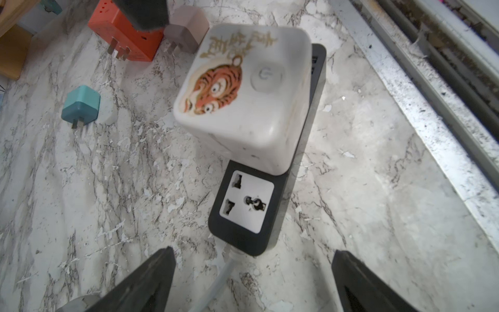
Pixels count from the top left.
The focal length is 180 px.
### Is the hand placed to the left of the plug seen at (186,30)?
[A] No
[B] Yes
A

### If a person carried the socket seen at (248,194) to the plug seen at (186,30), would they be moving it farther from the camera or closer to the camera?
[A] farther
[B] closer
A

### The plug seen at (186,30) stays where it is. Does the socket seen at (248,194) need to move up or down in the image to get there?
[A] up
[B] down
A

